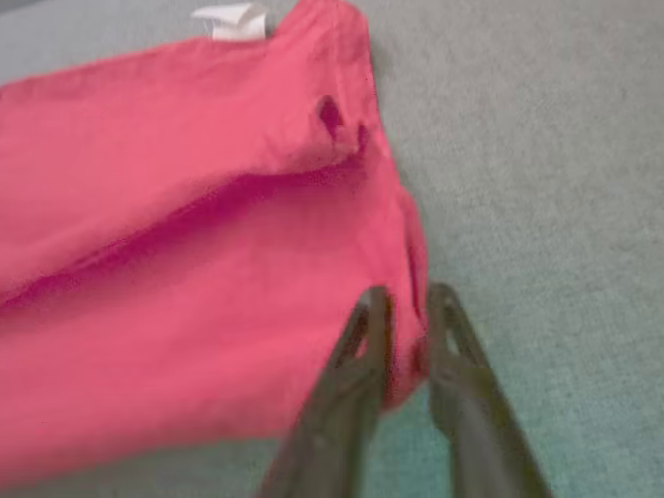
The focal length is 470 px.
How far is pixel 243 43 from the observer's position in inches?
9.30

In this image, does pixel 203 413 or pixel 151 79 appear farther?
pixel 151 79

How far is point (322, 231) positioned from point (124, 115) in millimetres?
125

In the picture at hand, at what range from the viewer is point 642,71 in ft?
0.652

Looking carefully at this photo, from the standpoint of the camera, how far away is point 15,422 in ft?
0.492

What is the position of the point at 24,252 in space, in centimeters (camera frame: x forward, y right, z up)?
(17.6, -10.5, -0.2)

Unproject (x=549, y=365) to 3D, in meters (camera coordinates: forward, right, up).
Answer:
(0.143, 0.071, -0.038)

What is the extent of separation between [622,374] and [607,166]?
0.085m

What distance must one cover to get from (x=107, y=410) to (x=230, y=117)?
12.8 centimetres

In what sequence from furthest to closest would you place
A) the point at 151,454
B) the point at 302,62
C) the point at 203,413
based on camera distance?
the point at 302,62 → the point at 151,454 → the point at 203,413

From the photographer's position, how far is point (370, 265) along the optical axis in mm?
148

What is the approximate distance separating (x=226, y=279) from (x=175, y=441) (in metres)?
0.051

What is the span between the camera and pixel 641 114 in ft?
0.609

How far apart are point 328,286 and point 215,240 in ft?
0.154

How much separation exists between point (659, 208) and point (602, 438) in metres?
0.091

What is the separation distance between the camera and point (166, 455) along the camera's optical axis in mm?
157

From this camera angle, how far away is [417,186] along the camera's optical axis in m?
0.187

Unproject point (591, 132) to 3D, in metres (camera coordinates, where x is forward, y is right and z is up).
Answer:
(0.185, 0.109, 0.049)

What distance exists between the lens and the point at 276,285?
155 millimetres

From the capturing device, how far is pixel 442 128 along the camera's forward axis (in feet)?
0.655

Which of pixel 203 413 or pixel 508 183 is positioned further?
pixel 508 183

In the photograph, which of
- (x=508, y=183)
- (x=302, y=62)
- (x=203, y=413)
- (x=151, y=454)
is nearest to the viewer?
(x=203, y=413)

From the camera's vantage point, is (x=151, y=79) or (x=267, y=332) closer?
(x=267, y=332)
